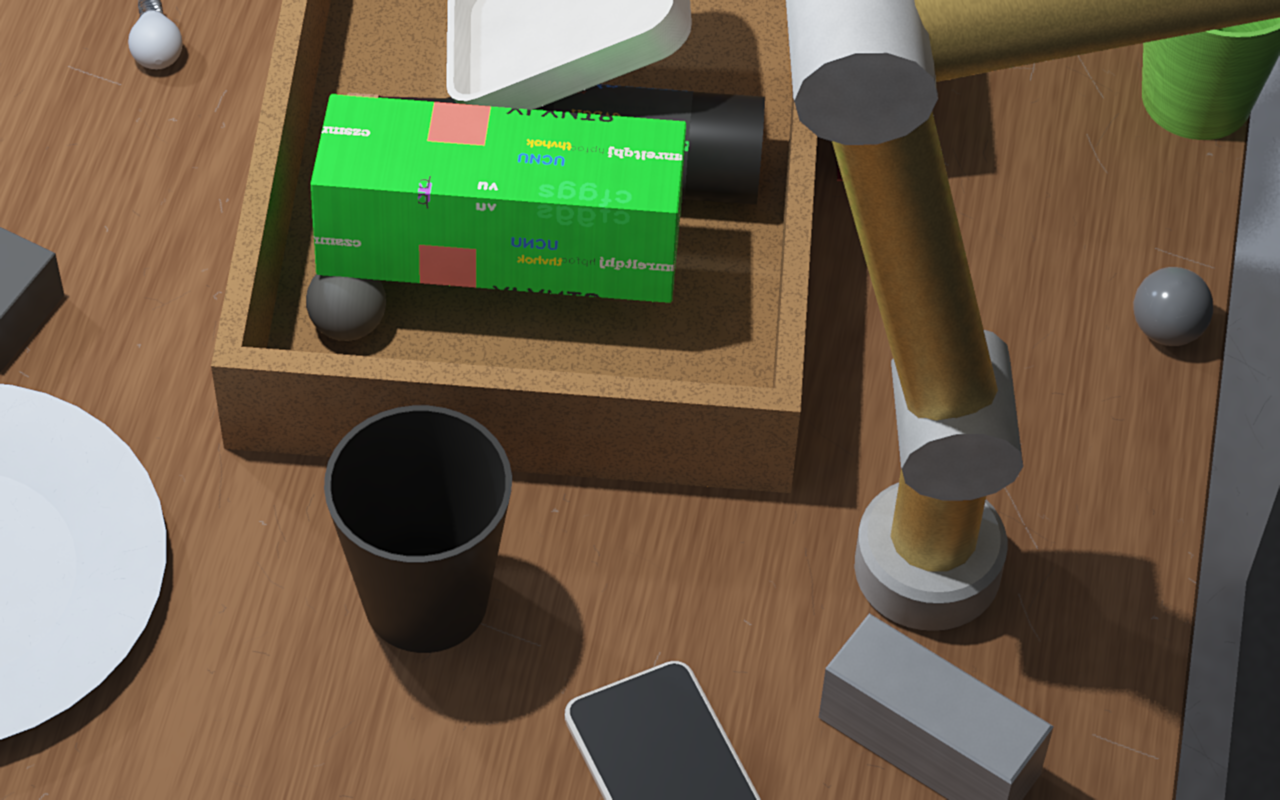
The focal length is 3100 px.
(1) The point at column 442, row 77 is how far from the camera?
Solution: The camera is 178 cm from the point at column 442, row 77.
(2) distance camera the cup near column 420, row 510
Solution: Approximately 158 cm.
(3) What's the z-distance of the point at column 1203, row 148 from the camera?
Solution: 177 cm, roughly.
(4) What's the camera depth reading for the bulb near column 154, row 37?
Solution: About 176 cm.
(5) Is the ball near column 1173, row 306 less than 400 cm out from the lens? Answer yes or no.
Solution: Yes.
